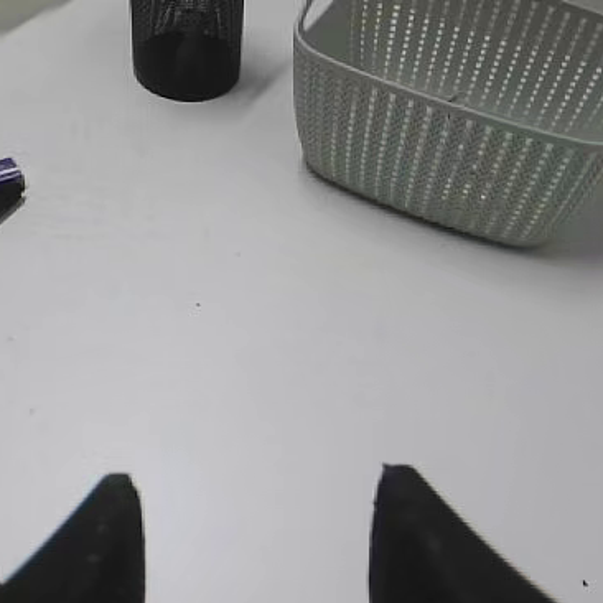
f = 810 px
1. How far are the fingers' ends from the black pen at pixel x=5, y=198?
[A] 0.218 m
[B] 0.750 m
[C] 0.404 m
[C] 0.404 m
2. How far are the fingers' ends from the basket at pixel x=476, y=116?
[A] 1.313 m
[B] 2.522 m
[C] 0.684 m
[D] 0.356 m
[D] 0.356 m
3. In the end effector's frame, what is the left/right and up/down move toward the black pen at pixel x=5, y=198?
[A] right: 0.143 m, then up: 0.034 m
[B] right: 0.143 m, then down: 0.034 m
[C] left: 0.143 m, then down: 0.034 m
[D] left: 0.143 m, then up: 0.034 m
[C] left: 0.143 m, then down: 0.034 m
